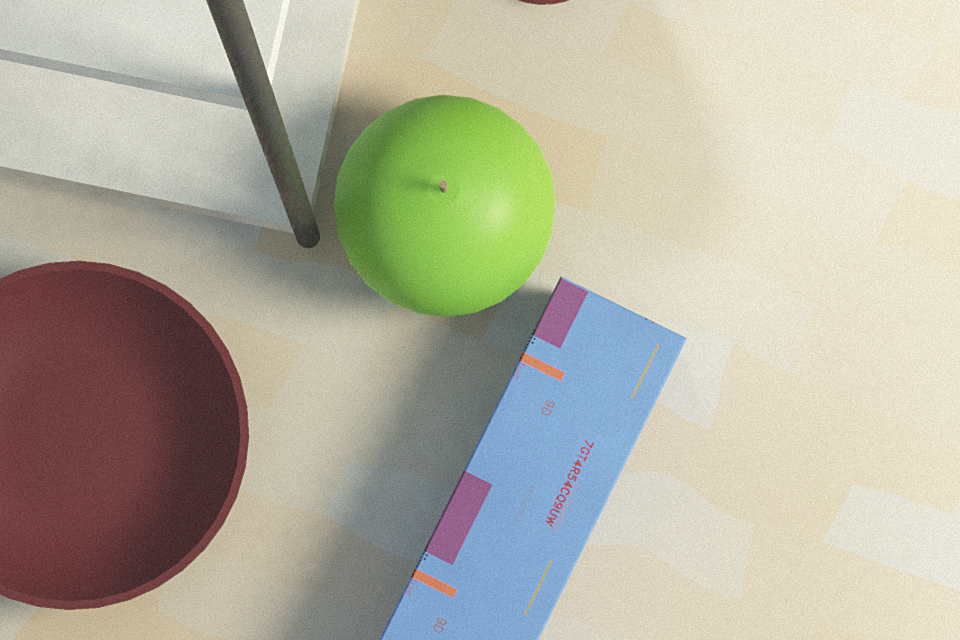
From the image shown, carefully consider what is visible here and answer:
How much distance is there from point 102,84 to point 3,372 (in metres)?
0.104

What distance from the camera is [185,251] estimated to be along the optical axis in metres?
1.177

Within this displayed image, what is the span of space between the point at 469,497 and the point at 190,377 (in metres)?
0.109

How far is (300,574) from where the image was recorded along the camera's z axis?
45.79 inches

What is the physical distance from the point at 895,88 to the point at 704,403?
0.129m

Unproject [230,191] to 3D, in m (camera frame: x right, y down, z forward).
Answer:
(-0.085, -0.044, 1.162)

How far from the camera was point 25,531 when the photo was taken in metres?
1.159

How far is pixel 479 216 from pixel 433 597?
12.7 centimetres

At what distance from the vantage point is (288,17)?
1170 mm

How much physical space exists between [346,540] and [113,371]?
99 mm

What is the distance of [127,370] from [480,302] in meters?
0.129

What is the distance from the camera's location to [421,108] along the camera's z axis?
3.695 feet

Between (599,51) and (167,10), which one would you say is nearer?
(167,10)

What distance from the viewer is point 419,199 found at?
3.643 feet

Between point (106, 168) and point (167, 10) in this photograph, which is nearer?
point (167, 10)

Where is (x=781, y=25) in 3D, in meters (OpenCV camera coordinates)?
(0.105, -0.103, 1.186)

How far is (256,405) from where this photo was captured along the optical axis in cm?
117.0

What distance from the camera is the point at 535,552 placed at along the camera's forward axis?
3.690 feet

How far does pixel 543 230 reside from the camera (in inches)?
44.45

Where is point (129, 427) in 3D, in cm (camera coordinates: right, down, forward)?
(-12.0, 3.7, 116.5)
